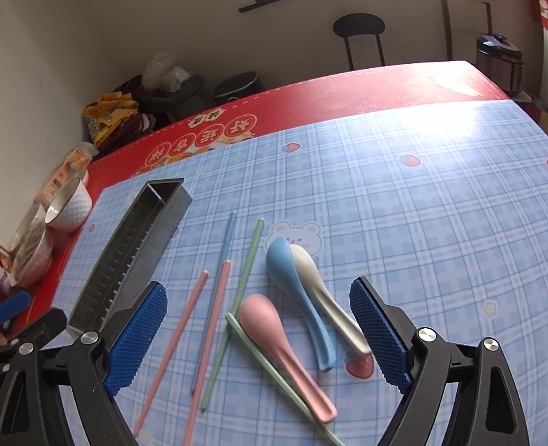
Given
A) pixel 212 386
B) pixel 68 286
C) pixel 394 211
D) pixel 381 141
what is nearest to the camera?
pixel 212 386

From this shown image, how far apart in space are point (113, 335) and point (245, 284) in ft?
0.652

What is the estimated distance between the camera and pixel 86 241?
0.435m

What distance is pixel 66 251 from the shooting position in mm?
449

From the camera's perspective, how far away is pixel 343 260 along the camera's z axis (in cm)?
24.8

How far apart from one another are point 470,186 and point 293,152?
0.261m

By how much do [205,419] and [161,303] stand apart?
0.560 feet

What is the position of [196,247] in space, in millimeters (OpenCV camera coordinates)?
(-102, 33, 322)

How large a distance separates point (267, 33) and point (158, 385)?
51.89 inches

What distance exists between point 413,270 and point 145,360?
307 millimetres

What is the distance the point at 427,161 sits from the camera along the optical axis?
0.283m

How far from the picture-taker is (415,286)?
0.206 metres

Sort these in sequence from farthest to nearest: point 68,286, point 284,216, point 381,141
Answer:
point 68,286, point 381,141, point 284,216

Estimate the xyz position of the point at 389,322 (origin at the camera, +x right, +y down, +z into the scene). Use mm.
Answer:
(42, 36, 79)

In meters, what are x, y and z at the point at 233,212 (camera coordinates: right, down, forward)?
(-0.052, -0.013, 0.328)

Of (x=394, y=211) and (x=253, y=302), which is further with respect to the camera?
(x=394, y=211)

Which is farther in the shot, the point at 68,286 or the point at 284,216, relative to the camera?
the point at 68,286

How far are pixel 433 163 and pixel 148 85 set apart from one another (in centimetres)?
118.7

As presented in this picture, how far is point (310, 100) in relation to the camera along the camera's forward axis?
0.464 meters

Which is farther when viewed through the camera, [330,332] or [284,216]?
[284,216]

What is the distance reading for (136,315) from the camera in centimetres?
8.2

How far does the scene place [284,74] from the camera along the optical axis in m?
1.132

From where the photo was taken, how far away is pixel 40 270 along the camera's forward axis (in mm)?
403
